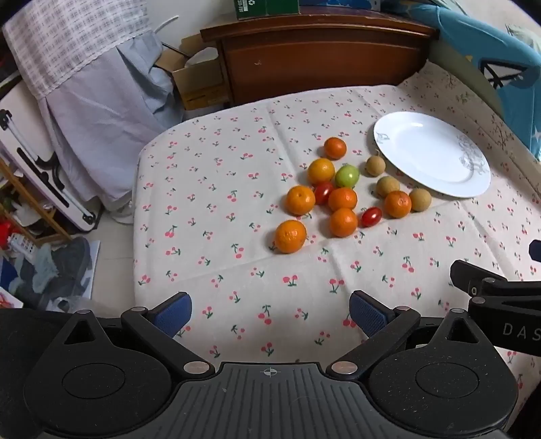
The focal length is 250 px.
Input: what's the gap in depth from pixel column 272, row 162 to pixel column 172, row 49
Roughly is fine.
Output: I'd say 12 in.
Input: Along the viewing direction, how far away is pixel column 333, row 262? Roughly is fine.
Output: Its depth is about 10 in.
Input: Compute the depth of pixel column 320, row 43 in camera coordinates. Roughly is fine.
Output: Around 15 in.
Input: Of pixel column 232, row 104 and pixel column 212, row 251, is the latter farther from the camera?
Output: Nope
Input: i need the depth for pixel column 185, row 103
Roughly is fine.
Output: The camera is 24 in from pixel column 185, row 103.
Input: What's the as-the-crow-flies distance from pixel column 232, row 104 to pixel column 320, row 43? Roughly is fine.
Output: They're about 9 in apart.
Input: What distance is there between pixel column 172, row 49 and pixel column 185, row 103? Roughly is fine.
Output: Around 12 in, point to point.
